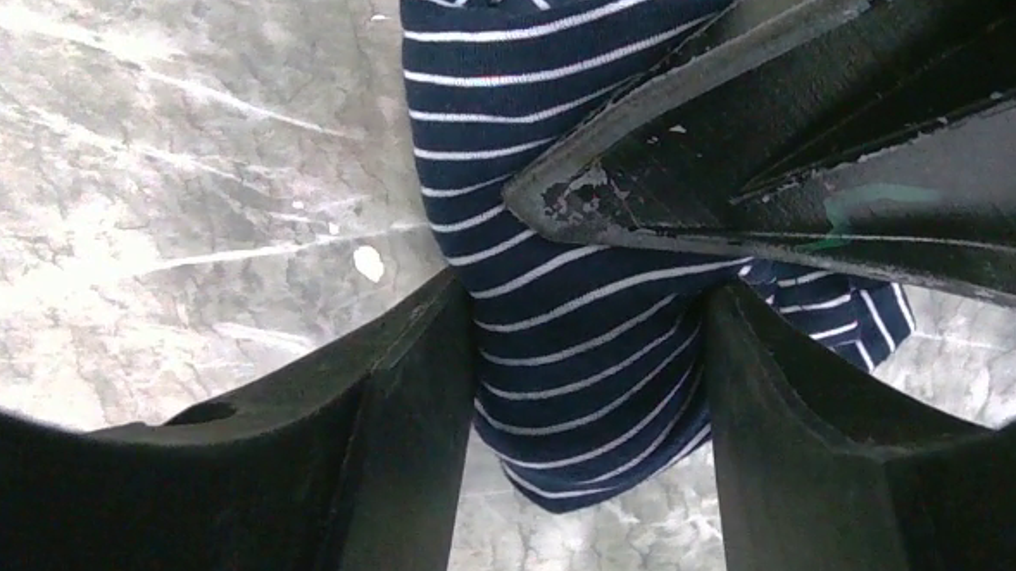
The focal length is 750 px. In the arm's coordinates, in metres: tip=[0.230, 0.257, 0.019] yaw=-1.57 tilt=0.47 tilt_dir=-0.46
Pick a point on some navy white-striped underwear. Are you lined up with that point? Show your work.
Navy white-striped underwear: pixel (547, 25)
Going straight down, the gripper lands at: (590, 274)
Offset right in the picture ~ -0.008 m
Offset up in the picture ~ 0.055 m
Picture right, in the arm's axes = (cos(yaw), sin(yaw)) = (cos(-1.57), sin(-1.57)) = (0.001, -1.000)
Picture up, in the arm's axes = (-sin(yaw), cos(yaw)) = (1.000, 0.001)
Move = offset right * picture right + offset up * picture up = -0.008 * (0.001, -1.000) + 0.055 * (1.000, 0.001) = (0.055, 0.008) m
Target = tip + move = (0.230, 0.257) + (0.055, 0.008) = (0.285, 0.265) m
Distance to move = sqrt(0.055**2 + 0.008**2) = 0.056 m
Lined up (within 0.02 m)? 0.056 >= 0.02, so no
